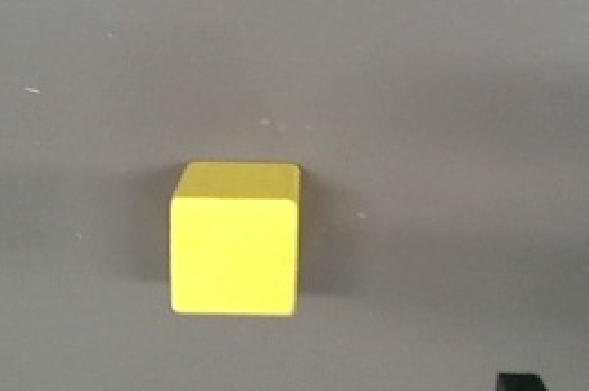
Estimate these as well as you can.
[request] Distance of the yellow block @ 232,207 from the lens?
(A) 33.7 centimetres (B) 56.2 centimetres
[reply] (A)
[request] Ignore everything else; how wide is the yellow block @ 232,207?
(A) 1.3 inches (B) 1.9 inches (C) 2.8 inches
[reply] (B)
